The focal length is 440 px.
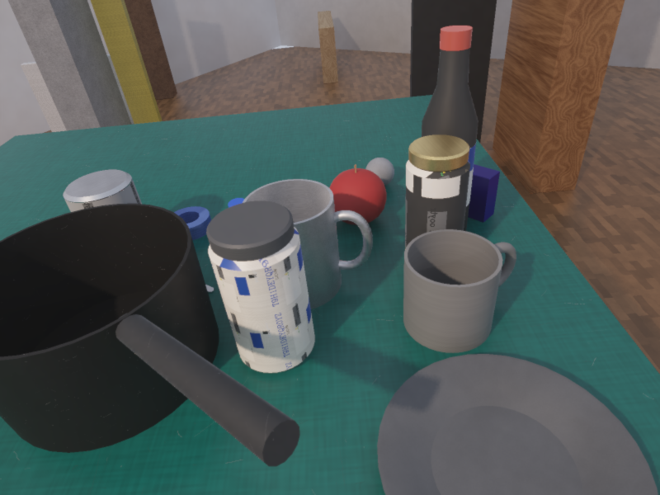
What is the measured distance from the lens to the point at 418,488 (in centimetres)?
30.1

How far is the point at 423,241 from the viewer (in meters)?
0.423

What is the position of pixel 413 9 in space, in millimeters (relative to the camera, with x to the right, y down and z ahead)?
(341, -969, 1811)

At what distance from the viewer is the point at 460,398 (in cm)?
35.6

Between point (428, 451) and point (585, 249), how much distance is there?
1.407 m

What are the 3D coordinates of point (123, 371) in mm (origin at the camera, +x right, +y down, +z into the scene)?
(-152, 91, 327)

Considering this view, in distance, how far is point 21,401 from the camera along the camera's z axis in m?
0.314

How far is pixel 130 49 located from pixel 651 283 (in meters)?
2.416

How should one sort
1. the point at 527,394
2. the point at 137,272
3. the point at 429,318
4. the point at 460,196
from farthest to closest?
the point at 137,272 → the point at 460,196 → the point at 429,318 → the point at 527,394

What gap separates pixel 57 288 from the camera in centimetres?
46.1

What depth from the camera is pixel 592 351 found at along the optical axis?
391 millimetres

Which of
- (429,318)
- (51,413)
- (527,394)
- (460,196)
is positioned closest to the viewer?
(51,413)

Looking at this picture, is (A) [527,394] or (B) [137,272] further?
(B) [137,272]

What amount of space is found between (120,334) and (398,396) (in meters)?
0.209

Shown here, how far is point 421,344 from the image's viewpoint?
1.358 feet

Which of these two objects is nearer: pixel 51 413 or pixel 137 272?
pixel 51 413

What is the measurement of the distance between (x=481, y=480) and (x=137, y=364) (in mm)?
260

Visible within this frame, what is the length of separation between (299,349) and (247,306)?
0.073 meters

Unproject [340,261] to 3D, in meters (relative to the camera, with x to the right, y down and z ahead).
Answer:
(0.011, 0.015, 0.477)

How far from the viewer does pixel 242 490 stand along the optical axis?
1.051 ft

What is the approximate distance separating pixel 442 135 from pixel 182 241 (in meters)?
0.276

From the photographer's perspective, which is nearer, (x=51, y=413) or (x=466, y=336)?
(x=51, y=413)

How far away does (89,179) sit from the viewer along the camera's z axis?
515 millimetres
